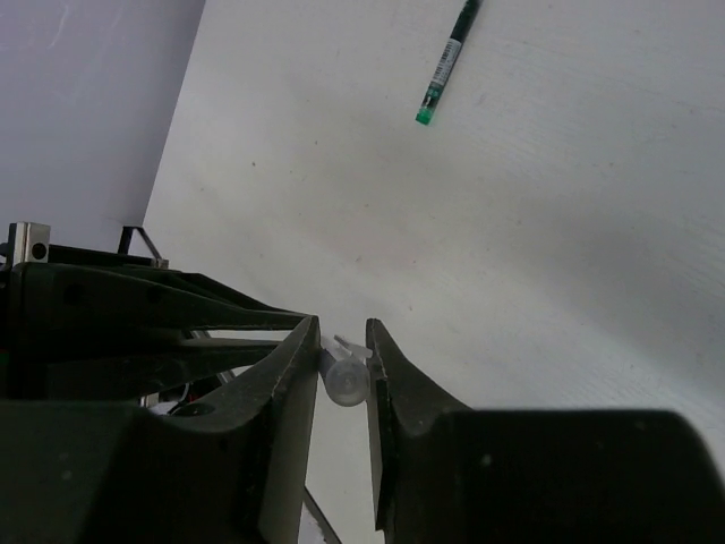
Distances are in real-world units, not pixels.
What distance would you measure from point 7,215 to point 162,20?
35.4cm

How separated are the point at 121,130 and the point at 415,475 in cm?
74.6

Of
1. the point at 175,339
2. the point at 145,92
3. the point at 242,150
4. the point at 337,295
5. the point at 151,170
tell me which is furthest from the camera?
the point at 151,170

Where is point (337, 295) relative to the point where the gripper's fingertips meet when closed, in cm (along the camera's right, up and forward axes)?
(-1.6, 0.2, 23.5)

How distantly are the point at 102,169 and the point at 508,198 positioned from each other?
0.63m

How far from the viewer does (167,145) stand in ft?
2.17

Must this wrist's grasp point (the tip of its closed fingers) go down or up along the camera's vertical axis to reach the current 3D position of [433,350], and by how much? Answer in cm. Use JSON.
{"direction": "down", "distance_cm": 3.4}

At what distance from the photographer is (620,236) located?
23.4cm

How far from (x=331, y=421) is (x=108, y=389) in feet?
0.77

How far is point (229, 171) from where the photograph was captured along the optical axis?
0.53 metres

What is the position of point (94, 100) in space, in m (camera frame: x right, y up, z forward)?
(-0.376, 0.250, 0.615)

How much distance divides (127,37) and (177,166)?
18.0 centimetres

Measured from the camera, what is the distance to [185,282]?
0.747 feet

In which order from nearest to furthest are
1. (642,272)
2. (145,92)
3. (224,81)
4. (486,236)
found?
1. (642,272)
2. (486,236)
3. (224,81)
4. (145,92)

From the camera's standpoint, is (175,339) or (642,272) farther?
(642,272)

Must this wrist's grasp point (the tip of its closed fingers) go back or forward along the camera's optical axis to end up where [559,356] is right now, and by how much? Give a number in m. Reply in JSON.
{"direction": "forward", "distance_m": 0.104}

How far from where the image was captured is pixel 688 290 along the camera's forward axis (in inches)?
8.37

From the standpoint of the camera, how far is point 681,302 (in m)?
0.21

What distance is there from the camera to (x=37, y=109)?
0.58 metres

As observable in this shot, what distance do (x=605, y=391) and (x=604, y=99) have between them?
160 millimetres

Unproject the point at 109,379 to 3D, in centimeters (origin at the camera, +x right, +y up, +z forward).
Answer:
(-9.9, -3.9, 17.2)

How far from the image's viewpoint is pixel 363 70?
1.232 ft

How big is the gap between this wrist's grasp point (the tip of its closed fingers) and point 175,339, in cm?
9.4

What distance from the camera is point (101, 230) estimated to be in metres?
0.71

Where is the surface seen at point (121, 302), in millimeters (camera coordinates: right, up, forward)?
(-95, -9, 173)

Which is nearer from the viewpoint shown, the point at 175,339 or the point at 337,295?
the point at 175,339

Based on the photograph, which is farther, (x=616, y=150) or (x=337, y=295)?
(x=337, y=295)
